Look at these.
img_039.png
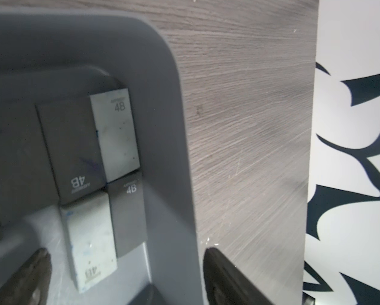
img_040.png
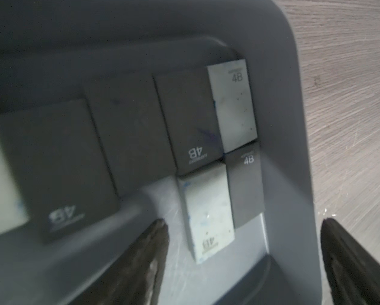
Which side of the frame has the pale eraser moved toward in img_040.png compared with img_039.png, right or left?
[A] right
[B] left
[A]
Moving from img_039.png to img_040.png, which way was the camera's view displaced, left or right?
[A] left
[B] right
[A]
